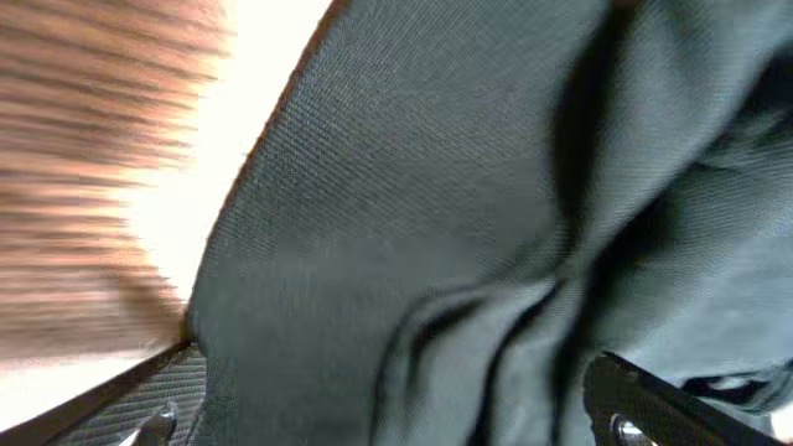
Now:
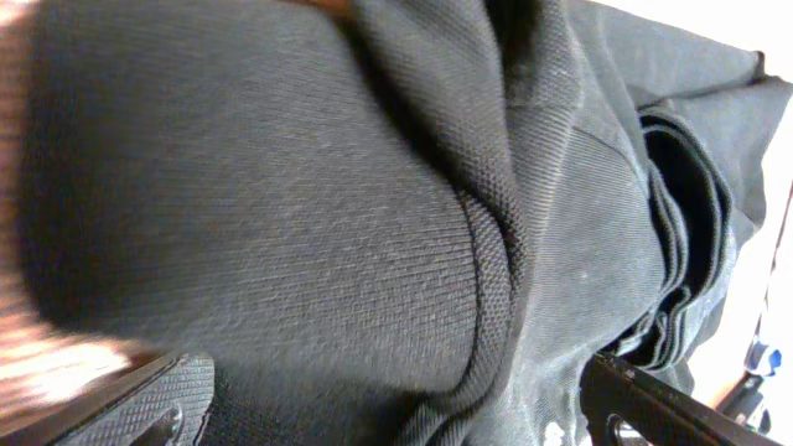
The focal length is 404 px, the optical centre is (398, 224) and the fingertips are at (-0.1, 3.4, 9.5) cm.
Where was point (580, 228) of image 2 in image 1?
[758, 275]
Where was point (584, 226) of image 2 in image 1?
[763, 273]
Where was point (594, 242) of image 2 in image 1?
[762, 290]
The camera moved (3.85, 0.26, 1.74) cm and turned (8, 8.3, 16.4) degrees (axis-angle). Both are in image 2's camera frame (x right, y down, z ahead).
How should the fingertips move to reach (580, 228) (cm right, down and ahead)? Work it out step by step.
Match in image 1: (758, 275)
Lens distortion: small
With the camera's turn undone = (758, 275) rotated by (-8, -8.3, -16.4) degrees = (675, 237)
Shift in x = 675 - 580 = 95 px
Pixels from centre = 675 - 398 = 277 px
Depth = (focal length * move right - pixels from centre * move ahead) / shift = (404 * 3.85 - 277 * 1.74) / 95 = (1555.4 - 481.98) / 95 = 1073.42 / 95 = 11.3 cm
Right of the camera = (x - centre x) * depth / focal length = (580 - 398) * 11.3 / 404 = 5.1 cm
Down from the camera = (y - centre y) * depth / focal length = (228 - 224) * 11.3 / 404 = 0.1 cm
Offset = (right, down, depth) - fingertips = (5.1, 0.1, 11.3) - (-0.1, 3.4, 9.5) = (5.2, -3.3, 1.8) cm
Would the fingertips close on that exact spot? no
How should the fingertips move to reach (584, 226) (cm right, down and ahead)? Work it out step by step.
Match in image 1: (763, 273)
Lens distortion: small
With the camera's turn undone = (763, 273) rotated by (-8, -8.3, -16.4) degrees = (678, 234)
Shift in x = 678 - 584 = 94 px
Pixels from centre = 678 - 398 = 280 px
Depth = (focal length * move right - pixels from centre * move ahead) / shift = (404 * 3.85 - 280 * 1.74) / 94 = (1555.4 - 487.2) / 94 = 1068.2 / 94 = 11.4 cm
Right of the camera = (x - centre x) * depth / focal length = (584 - 398) * 11.4 / 404 = 5.2 cm
Down from the camera = (y - centre y) * depth / focal length = (226 - 224) * 11.4 / 404 = 0.1 cm
Offset = (right, down, depth) - fingertips = (5.2, 0.1, 11.4) - (-0.1, 3.4, 9.5) = (5.3, -3.3, 1.9) cm
Would the fingertips close on that exact spot? no
